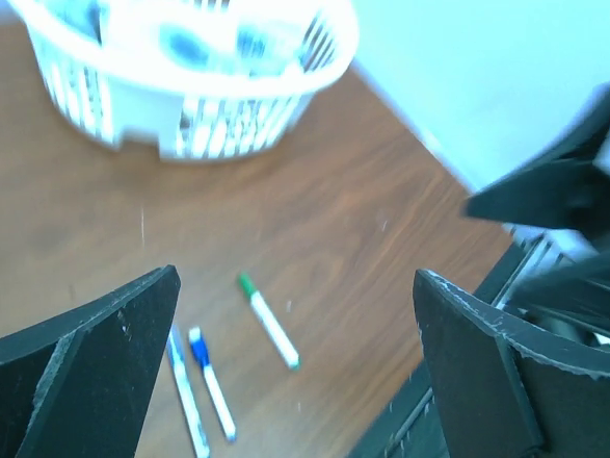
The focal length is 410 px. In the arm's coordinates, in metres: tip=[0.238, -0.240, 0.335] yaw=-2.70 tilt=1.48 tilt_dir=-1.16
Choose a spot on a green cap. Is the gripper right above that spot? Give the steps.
Green cap: pixel (248, 286)
Where the gripper would land: (187, 418)
Error right in the picture ≈ 0.045 m
Error up in the picture ≈ 0.141 m
Picture right, in the arm's axes = (cos(yaw), sin(yaw)) = (cos(-2.70), sin(-2.70)) = (-0.904, -0.427)
Picture up, in the arm's axes = (-sin(yaw), cos(yaw)) = (0.427, -0.904)
Move = error right · picture right + error up · picture up = 0.045 · (-0.904, -0.427) + 0.141 · (0.427, -0.904) = (0.020, -0.147) m
New position = tip + move = (0.238, -0.240) + (0.020, -0.147) = (0.258, -0.387) m
Distance to move = √(0.020² + (-0.147)²) = 0.148 m
Lined up (within 0.02 m)? 0.148 ≥ 0.02, so no
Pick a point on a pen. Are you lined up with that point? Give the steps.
Pen: pixel (197, 344)
Where the gripper would land: (187, 418)
Error right in the picture ≈ -0.002 m
Error up in the picture ≈ 0.067 m
Picture right, in the arm's axes = (cos(yaw), sin(yaw)) = (cos(-2.70), sin(-2.70)) = (-0.904, -0.427)
Picture up, in the arm's axes = (-sin(yaw), cos(yaw)) = (0.427, -0.904)
Move = error right · picture right + error up · picture up = -0.002 · (-0.904, -0.427) + 0.067 · (0.427, -0.904) = (0.030, -0.060) m
New position = tip + move = (0.238, -0.240) + (0.030, -0.060) = (0.268, -0.300) m
Distance to move = √(0.030² + (-0.060)²) = 0.067 m
Lined up (within 0.02 m)? 0.067 ≥ 0.02, so no
